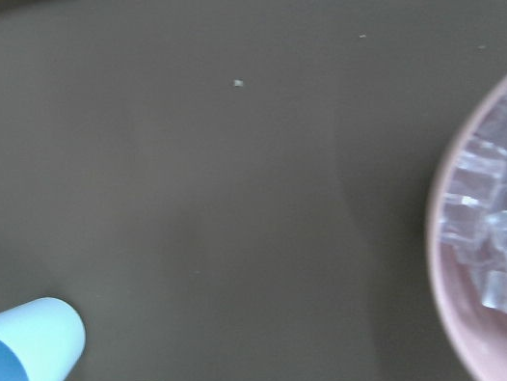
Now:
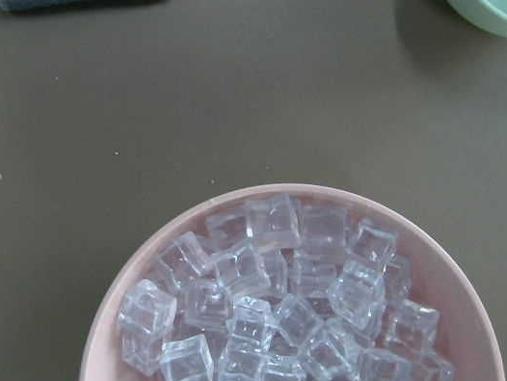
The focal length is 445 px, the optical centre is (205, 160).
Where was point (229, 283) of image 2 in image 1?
out of view
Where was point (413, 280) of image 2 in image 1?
out of view
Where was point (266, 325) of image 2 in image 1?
out of view
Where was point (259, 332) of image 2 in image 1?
out of view
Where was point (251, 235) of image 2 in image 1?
out of view
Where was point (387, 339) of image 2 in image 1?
out of view
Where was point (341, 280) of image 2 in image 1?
out of view
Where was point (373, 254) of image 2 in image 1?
out of view
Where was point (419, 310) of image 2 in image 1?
out of view
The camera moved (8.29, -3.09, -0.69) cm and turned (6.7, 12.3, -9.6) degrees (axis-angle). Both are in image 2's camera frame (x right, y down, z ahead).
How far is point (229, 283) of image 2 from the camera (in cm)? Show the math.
Match in image 1: out of view, so can't triangulate
Depth by eye ≈ 23.9 cm
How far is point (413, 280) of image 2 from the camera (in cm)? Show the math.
Match in image 1: out of view, so can't triangulate
Depth by eye ≈ 24.8 cm
